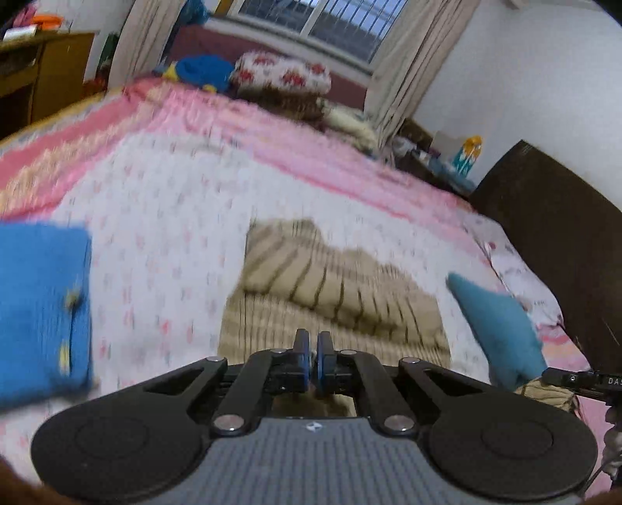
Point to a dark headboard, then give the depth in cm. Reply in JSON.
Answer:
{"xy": [556, 233], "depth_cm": 103.4}

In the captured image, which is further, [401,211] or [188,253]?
[401,211]

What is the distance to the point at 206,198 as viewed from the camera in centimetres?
45.4

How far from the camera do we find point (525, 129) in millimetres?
1346

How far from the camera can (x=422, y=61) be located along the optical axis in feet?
5.681

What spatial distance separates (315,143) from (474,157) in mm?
1422

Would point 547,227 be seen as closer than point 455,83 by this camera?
Yes

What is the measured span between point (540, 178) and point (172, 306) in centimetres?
173.8

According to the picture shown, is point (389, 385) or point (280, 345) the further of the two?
point (280, 345)

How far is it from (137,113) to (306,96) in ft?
3.901

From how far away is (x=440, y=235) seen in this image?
911mm

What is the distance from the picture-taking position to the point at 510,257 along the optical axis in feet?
3.375

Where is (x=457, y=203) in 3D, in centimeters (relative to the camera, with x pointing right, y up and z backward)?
(78.5, 35.7, -141.3)

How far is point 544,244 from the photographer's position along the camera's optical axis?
1083 mm

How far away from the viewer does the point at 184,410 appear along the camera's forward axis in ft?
0.197

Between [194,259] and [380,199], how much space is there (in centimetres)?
65.8

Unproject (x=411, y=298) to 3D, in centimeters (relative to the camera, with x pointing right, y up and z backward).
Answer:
(17.2, -5.1, -48.7)

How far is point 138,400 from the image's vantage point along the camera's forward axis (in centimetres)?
6.0

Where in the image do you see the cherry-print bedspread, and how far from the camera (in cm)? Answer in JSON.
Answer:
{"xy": [163, 218], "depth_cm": 37.2}

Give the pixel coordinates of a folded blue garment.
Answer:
[39,307]
